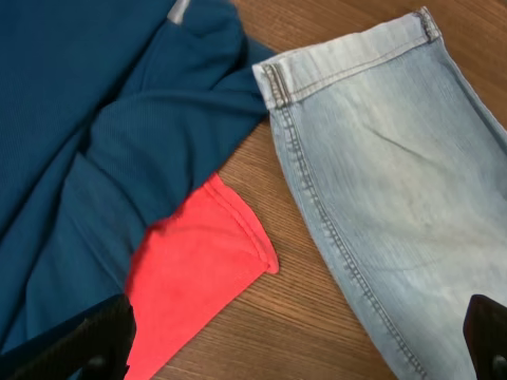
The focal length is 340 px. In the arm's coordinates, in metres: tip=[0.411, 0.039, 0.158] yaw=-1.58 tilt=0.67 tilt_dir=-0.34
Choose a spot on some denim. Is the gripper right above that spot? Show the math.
Denim: pixel (444, 223)
Where the gripper would land: (244, 272)
Error right in the image ≈ 0.179 m
Error up in the image ≈ 0.043 m
Image right, in the arm's axes = (cos(yaw), sin(yaw)) = (cos(-1.58), sin(-1.58)) = (-0.009, -1.000)
Image up, in the arm's axes = (-sin(yaw), cos(yaw)) = (1.000, -0.009)
Move = error right * image right + error up * image up = 0.179 * (-0.009, -1.000) + 0.043 * (1.000, -0.009) = (0.041, -0.179) m
Target = tip + move = (0.411, 0.039) + (0.041, -0.179) = (0.452, -0.140) m
Distance to move = sqrt(0.041^2 + (-0.179)^2) = 0.184 m
Lined up (within 0.02 m)? 0.184 >= 0.02, so no
